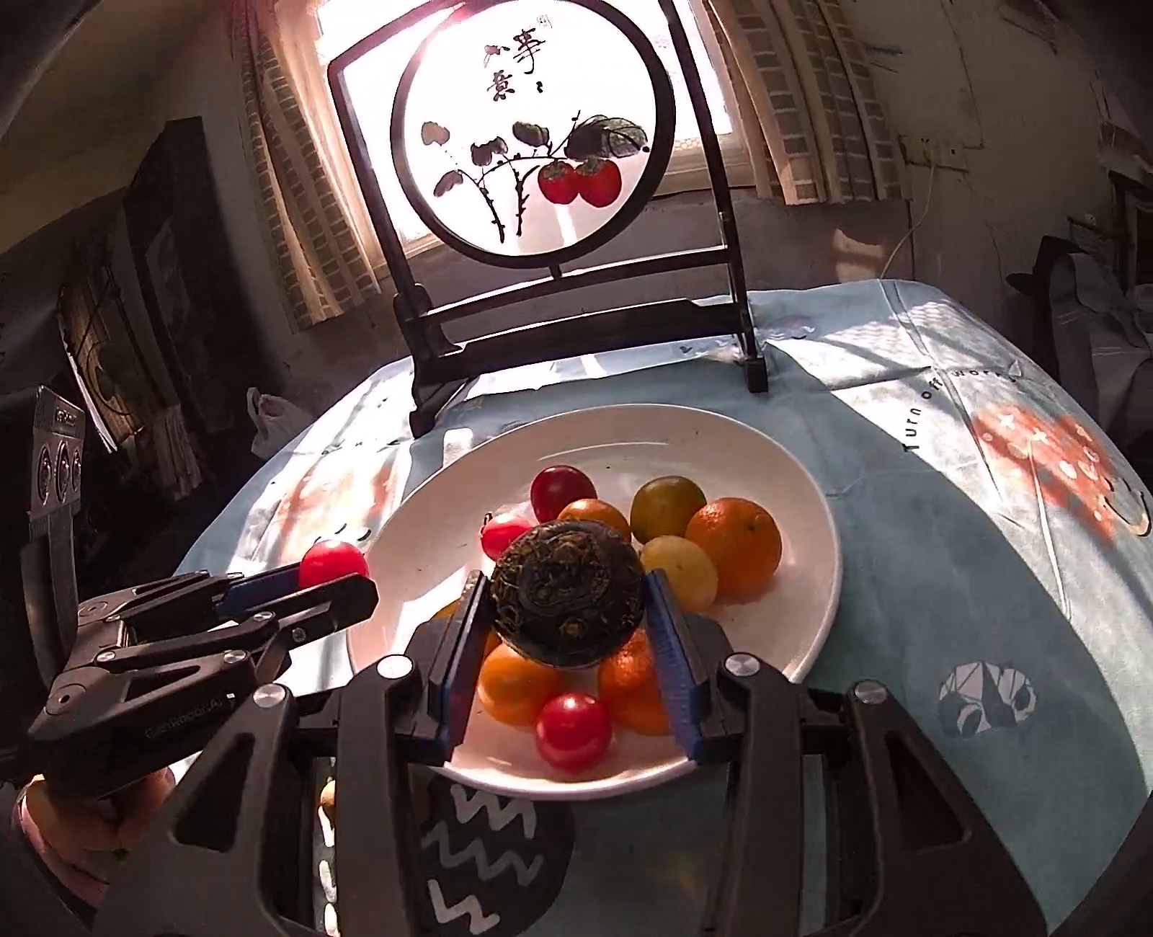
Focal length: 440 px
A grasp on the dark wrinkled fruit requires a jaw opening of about 0.040 m.
